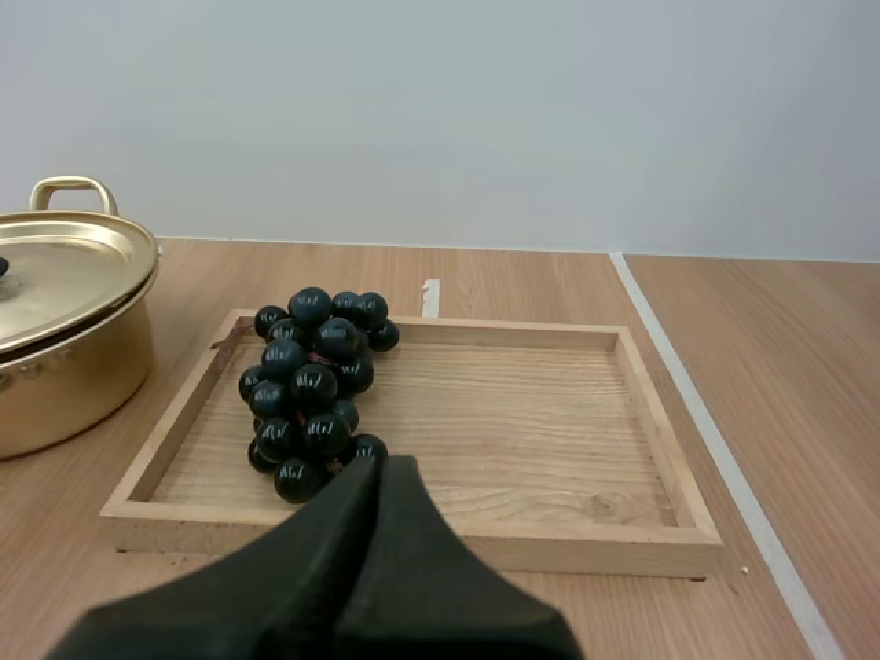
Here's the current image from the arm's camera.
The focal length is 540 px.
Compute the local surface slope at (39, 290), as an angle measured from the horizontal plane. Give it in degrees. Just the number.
7
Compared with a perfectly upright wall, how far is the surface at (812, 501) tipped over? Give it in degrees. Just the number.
90
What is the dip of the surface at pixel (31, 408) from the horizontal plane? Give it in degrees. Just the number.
77
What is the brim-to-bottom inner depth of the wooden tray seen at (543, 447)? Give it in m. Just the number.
0.016
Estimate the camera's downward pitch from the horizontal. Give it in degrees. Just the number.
35
